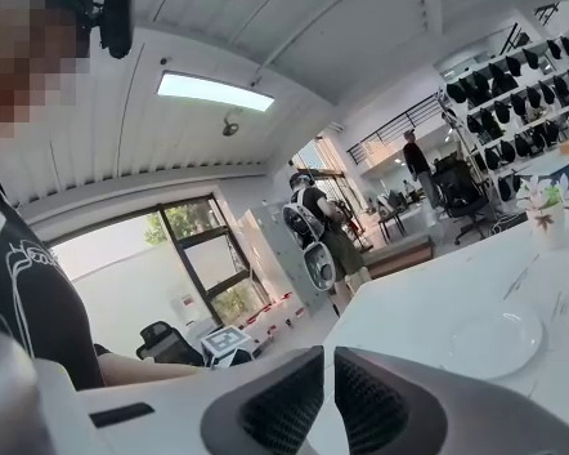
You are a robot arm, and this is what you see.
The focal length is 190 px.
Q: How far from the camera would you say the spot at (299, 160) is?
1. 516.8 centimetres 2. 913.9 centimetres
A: 1.
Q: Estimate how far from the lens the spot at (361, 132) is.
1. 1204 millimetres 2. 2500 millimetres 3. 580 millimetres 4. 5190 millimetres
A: 4.
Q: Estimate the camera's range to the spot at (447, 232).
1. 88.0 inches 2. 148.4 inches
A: 1.
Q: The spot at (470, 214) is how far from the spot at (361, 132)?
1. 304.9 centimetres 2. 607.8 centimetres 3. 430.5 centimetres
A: 3.
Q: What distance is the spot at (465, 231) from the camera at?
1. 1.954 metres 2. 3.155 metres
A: 1.
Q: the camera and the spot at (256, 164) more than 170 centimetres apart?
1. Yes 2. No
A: 1.
